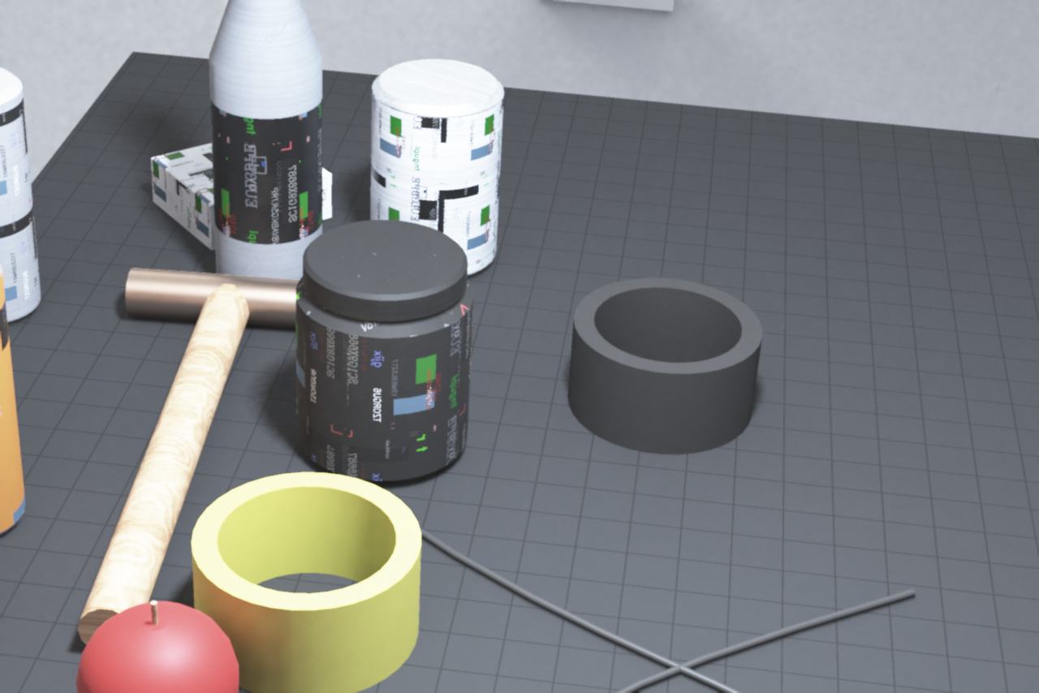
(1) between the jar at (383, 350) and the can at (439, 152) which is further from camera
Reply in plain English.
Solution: The can is the farther one.
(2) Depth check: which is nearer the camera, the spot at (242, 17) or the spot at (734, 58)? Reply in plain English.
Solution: The closer one is the spot at (242, 17).
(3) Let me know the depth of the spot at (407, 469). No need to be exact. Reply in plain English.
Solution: 37in from the camera.
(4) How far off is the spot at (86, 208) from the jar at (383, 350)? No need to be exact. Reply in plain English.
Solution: Around 14in, point to point.
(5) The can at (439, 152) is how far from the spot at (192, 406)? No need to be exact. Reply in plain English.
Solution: Best guess: 9in.
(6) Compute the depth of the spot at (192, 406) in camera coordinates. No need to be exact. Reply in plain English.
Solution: About 37in from the camera.
